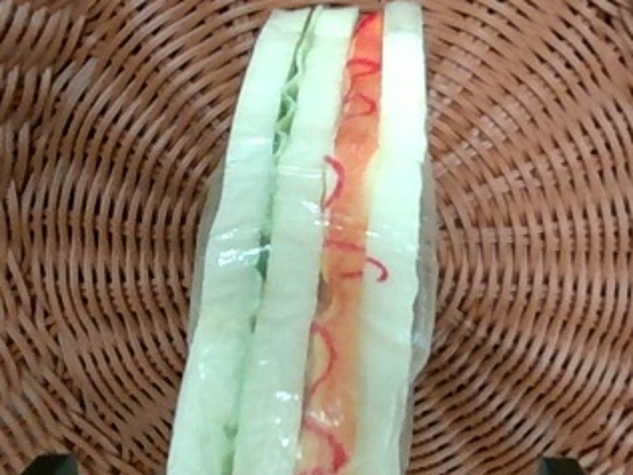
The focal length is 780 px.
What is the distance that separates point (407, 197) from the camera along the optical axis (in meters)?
0.18

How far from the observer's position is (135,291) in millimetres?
265

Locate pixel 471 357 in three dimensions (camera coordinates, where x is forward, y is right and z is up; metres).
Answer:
(0.260, 0.053, -0.040)

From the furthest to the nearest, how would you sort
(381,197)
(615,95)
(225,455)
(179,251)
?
1. (179,251)
2. (615,95)
3. (381,197)
4. (225,455)

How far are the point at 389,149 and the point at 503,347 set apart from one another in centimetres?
10.3

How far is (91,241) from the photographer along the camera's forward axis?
26.4cm

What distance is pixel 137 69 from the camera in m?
0.25

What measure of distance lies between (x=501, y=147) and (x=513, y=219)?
0.94 inches

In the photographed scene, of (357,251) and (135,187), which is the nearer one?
(357,251)

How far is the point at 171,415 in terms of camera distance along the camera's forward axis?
10.81 inches

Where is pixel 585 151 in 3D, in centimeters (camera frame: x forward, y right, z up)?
(24.0, 8.5, 2.7)

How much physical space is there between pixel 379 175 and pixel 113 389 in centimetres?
14.2

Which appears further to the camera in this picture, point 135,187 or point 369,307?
point 135,187

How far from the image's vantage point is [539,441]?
26.4 cm

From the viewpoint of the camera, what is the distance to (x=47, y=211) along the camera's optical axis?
263 millimetres

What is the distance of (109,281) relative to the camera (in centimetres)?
26.8

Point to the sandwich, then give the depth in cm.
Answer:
[311,311], 16.6 cm

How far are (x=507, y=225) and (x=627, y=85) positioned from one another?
5.9cm
